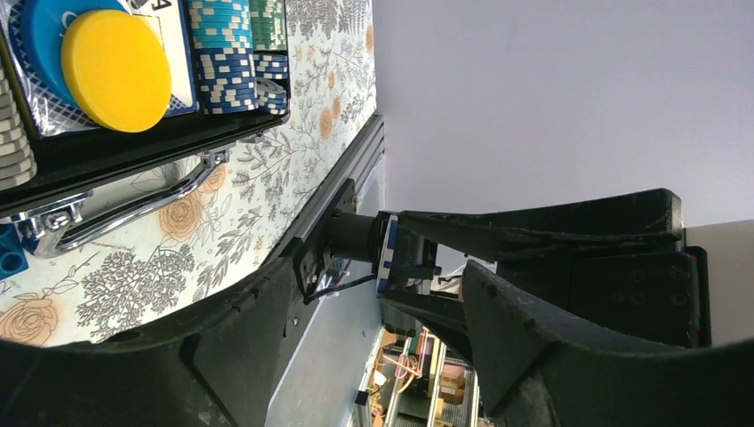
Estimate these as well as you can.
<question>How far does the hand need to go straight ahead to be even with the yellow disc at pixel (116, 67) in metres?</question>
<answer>0.070</answer>
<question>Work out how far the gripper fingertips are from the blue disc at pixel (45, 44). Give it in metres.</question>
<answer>0.145</answer>
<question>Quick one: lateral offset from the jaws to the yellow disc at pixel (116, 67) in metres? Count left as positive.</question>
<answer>0.109</answer>
